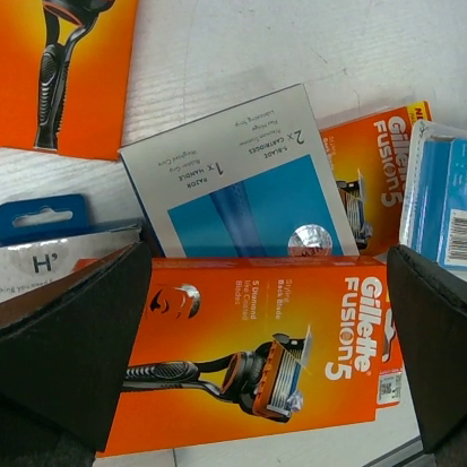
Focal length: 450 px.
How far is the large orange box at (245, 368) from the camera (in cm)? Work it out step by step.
True size ≈ 10.1 cm
Edges: (244, 259), (246, 437)
Apparent size = √((246 - 244)² + (437 - 259)²) = 178 px
Distance from the camera = focal length · true size / apparent size = 450 · 10.1 / 178 = 25.5 cm
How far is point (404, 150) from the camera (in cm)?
32.7
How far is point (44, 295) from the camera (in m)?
0.096
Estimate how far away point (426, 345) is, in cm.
10.9
